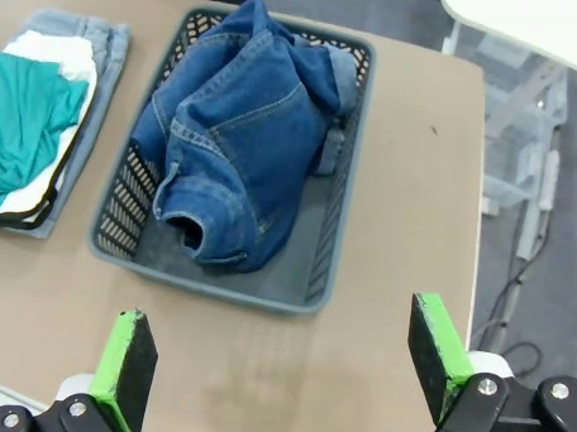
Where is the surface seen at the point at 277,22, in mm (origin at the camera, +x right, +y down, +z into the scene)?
(-13, -211, 472)

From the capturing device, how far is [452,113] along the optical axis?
1.991 ft

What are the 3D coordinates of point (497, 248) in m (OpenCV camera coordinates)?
(0.740, 0.120, 1.522)

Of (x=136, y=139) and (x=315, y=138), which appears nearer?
(x=136, y=139)

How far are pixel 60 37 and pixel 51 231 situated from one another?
0.891 ft

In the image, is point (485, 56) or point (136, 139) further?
point (485, 56)

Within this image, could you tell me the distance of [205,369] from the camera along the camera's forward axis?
1.566 feet

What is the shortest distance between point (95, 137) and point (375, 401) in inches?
18.20

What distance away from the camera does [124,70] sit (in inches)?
23.33

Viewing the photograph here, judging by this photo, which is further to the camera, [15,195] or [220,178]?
[15,195]

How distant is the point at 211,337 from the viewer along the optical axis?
0.49m

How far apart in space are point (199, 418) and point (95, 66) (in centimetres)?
44.4

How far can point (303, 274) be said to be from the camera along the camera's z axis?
0.52 m

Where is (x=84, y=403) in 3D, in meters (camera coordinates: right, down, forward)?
(-0.046, 0.042, 0.091)

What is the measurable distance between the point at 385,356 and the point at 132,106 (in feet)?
1.45

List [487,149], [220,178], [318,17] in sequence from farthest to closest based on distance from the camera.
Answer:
[318,17] > [487,149] > [220,178]

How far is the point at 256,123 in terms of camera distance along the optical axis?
0.43 metres

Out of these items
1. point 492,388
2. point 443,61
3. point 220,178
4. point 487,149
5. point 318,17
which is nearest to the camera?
point 492,388

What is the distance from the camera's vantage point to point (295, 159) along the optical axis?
473mm

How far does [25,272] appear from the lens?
493 mm

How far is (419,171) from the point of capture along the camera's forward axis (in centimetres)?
57.2

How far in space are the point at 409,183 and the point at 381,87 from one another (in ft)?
0.48

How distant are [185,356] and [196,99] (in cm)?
27.2
